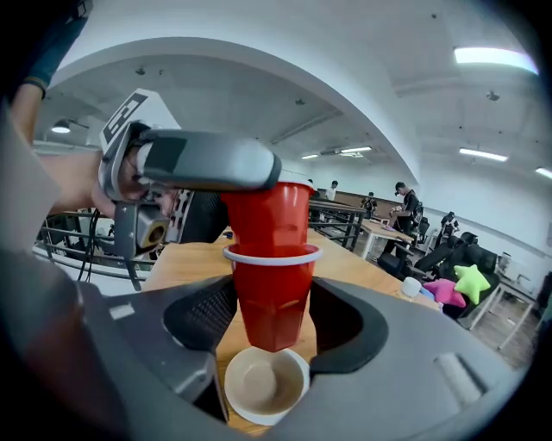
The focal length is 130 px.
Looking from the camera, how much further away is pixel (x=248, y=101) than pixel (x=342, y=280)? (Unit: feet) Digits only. 8.8
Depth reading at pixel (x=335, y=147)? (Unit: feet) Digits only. 17.1
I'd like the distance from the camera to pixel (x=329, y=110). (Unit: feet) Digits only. 9.7
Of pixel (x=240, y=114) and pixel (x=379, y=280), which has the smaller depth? pixel (x=379, y=280)
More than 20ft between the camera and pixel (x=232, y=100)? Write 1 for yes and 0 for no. 0
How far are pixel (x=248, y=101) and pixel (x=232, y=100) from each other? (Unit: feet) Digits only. 1.7
